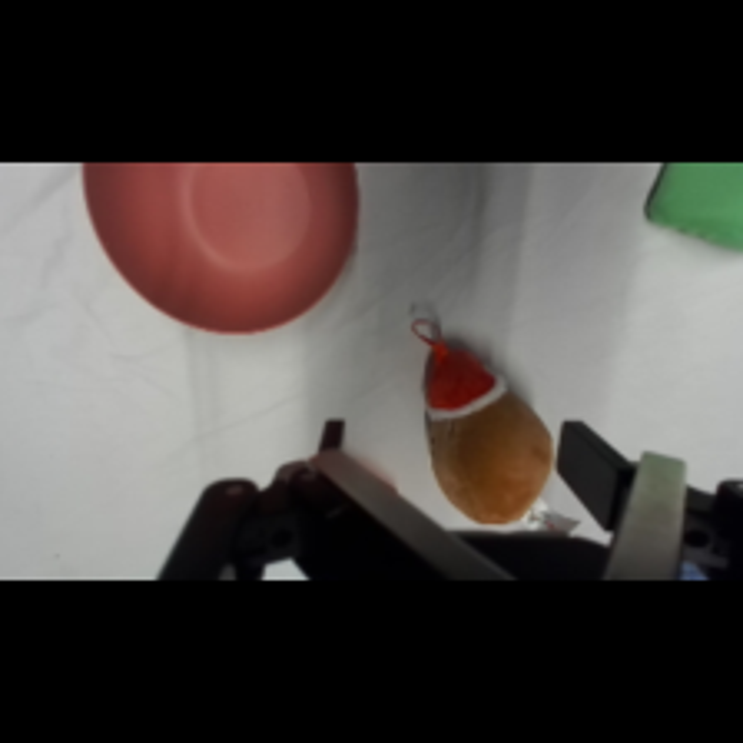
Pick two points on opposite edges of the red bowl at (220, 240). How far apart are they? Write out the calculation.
Actual size: about 16.5 cm
Edges: (104, 247), (349, 247)
Size in pixels = 349 - 104 = 245 px
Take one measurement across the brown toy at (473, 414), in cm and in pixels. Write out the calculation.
Actual size: about 8.1 cm
Edges: (431, 457), (506, 382)
Size in pixels = sqrt((506 - 431)^2 + (457 - 382)^2) = 106 px
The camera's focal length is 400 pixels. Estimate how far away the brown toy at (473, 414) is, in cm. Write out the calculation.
Depth = focal length * actual size / size in pixels = 400 * 8.1 / 106 = 30.6 cm
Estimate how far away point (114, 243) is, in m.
0.27
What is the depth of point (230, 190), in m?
0.30
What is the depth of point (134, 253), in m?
0.28
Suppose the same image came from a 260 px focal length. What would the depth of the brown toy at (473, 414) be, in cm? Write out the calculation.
Depth = focal length * actual size / size in pixels = 260 * 8.1 / 106 = 19.9 cm
